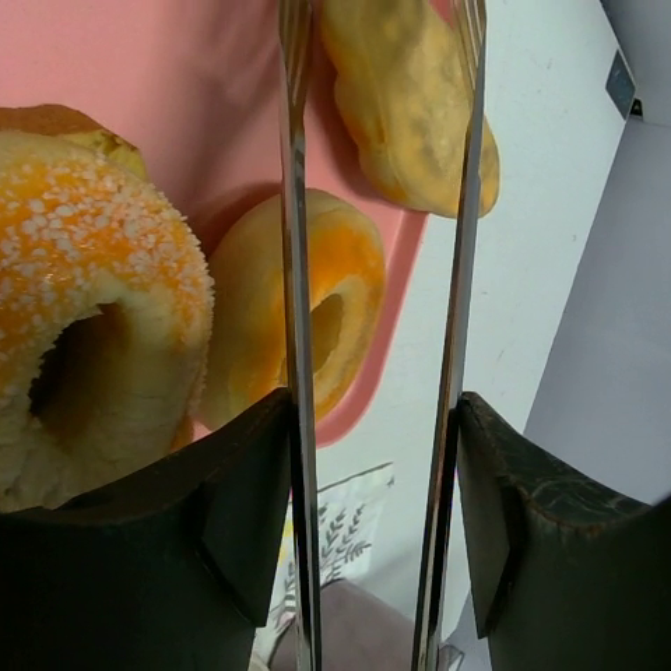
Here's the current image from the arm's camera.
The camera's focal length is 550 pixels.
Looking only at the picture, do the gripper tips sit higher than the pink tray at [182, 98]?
No.
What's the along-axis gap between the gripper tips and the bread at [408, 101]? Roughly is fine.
About 11 centimeters.
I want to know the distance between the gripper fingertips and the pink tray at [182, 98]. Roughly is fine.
The gap is 11 centimeters.
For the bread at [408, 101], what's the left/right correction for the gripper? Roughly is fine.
Looks like 1 centimeter right.
